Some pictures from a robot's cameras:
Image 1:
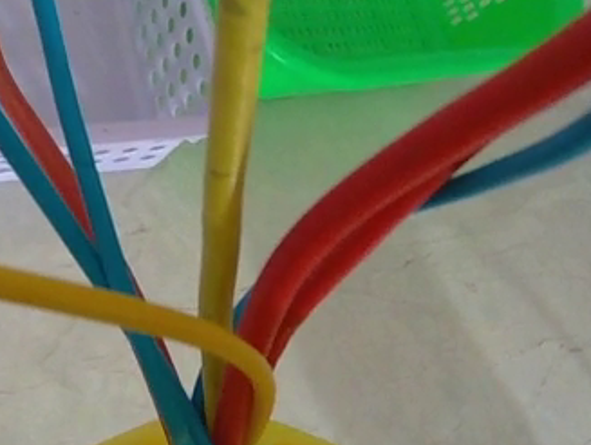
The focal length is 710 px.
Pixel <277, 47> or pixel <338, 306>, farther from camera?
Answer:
Pixel <338, 306>
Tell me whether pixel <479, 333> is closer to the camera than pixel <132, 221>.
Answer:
No
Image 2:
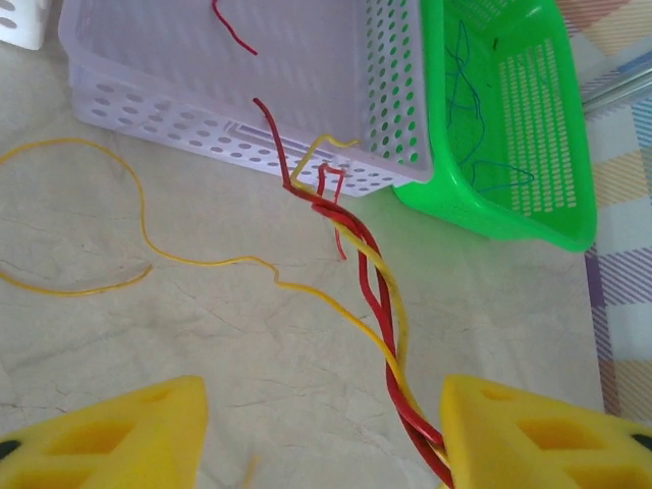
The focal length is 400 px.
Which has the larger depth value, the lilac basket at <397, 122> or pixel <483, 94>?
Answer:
Pixel <483, 94>
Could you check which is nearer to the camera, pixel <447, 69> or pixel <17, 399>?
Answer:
Pixel <17, 399>
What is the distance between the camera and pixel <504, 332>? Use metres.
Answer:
0.463 meters
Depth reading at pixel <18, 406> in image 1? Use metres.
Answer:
0.318 meters
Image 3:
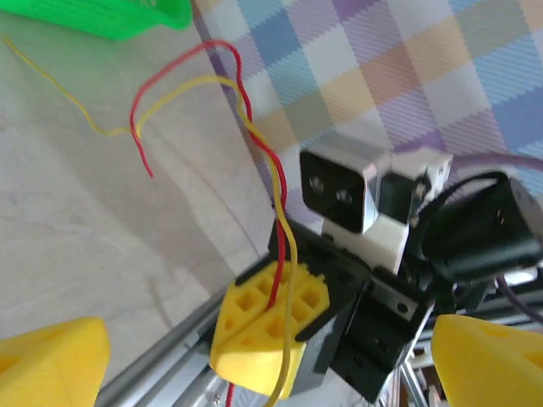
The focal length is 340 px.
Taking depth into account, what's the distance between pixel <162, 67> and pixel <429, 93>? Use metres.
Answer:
0.476 meters
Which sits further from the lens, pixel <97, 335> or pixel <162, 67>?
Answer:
Pixel <162, 67>
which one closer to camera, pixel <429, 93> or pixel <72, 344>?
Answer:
Pixel <72, 344>
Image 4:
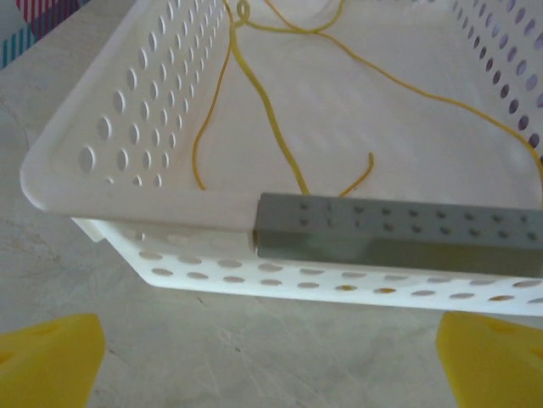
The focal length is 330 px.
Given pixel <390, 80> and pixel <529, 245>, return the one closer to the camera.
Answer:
Pixel <529, 245>
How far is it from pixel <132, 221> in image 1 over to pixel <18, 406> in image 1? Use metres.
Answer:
0.109 meters
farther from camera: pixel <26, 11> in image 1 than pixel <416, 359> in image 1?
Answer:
No
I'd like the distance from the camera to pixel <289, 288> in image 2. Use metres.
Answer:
0.314 meters
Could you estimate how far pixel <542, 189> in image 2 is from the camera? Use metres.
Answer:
0.483 meters
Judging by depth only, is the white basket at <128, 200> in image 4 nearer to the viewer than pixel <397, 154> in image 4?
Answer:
Yes
